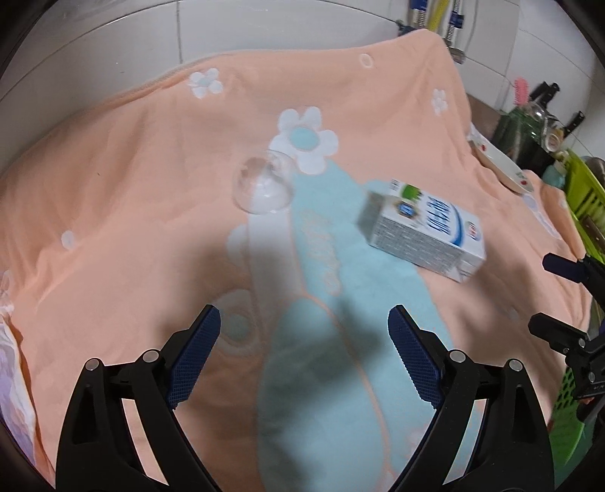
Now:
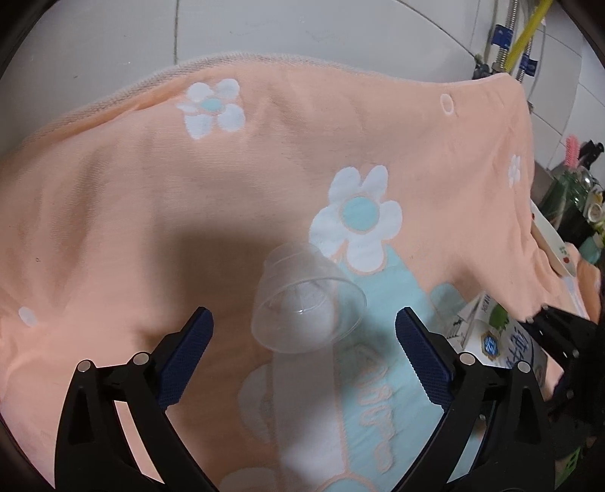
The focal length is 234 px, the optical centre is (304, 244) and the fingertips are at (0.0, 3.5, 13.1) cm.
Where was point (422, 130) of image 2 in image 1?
[345, 80]
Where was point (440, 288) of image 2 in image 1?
[371, 182]
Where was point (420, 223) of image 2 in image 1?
[354, 144]
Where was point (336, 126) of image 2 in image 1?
[274, 85]
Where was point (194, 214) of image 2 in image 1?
[197, 138]
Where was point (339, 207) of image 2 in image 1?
[287, 135]
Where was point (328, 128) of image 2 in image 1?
[269, 86]
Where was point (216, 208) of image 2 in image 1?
[209, 134]
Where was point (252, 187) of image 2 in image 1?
[229, 123]
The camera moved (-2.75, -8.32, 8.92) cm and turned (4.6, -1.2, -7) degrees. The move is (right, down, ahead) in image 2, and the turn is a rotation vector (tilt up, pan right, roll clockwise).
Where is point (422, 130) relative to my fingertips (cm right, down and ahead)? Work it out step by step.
Match in image 1: (345, 80)
Lens distortion: too large to triangulate
Estimated depth ≈ 18.0 cm
Right of the camera ≈ 11.1 cm
Down from the camera ≈ -10.8 cm
From the fingertips = (right, down, depth) − fingertips = (11.1, -10.8, 18.0) − (0.0, 3.5, 13.1) = (11.1, -14.3, 4.9) cm
Would the fingertips close on that exact spot? no
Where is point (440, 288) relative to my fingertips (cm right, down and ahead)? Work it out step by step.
Match in image 1: (371, 182)
Lens distortion: too large to triangulate
Estimated depth ≈ 18.5 cm
Right of the camera ≈ 12.4 cm
Down from the camera ≈ 4.0 cm
From the fingertips = (right, down, depth) − fingertips = (12.4, 4.0, 18.5) − (0.0, 3.5, 13.1) = (12.4, 0.5, 5.4) cm
Would the fingertips close on that exact spot? no
